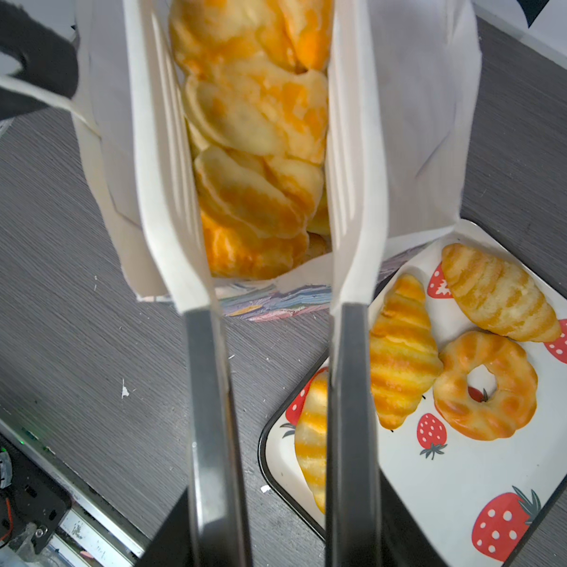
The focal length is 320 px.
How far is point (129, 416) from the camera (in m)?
0.37
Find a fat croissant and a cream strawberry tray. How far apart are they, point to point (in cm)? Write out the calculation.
Fat croissant: pixel (497, 296), depth: about 31.8 cm
Cream strawberry tray: pixel (476, 491), depth: about 33.9 cm
Offset in the image plane: about 19.5 cm
Depth offset = 33.9 - 31.8 = 2.1 cm
Straight-line distance = sqrt(offset in the image plane^2 + depth offset^2) = sqrt(19.5^2 + 2.1^2) = 19.6 cm
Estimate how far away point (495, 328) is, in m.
0.33
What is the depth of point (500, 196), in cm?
37.8
